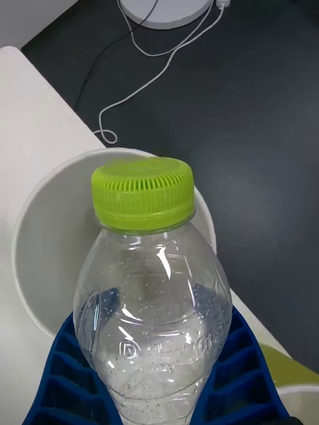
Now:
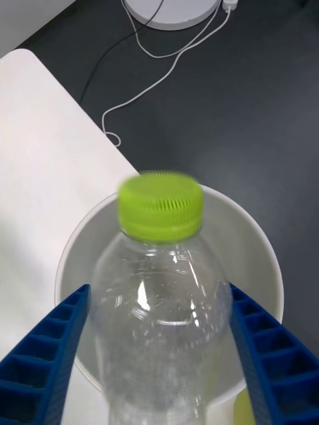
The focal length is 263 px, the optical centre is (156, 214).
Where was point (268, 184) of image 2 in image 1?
[262, 177]
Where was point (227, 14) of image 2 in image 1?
[221, 11]
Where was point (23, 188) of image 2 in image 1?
[10, 175]
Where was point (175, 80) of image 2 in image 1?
[169, 77]
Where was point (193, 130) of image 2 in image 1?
[188, 125]
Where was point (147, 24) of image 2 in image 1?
[141, 23]
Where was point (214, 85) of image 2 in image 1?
[208, 81]
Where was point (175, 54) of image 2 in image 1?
[170, 52]
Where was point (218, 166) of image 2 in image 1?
[212, 160]
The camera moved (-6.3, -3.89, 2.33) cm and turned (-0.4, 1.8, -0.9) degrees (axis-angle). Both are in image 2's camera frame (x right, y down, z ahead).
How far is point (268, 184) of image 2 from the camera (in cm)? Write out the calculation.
Match in image 1: (262, 177)
Lens distortion: small
Corrected for the turn = (262, 177) rotated by (0.4, -1.8, 0.9) degrees = (253, 177)
Disparity in x = 253 - 268 = -15 px
Pixels from centre = 253 - 156 = 97 px
Depth = (focal length * move right - pixels from centre * move ahead) / disparity = (263 * (-6.3) - 97 * 2.33) / (-15) = (-1656.9 - 226.01) / (-15) = -1882.91 / (-15) = 125.5 cm
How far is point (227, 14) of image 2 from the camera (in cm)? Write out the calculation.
Match in image 1: (221, 11)
Lens distortion: too large to triangulate
Depth ≈ 149.0 cm
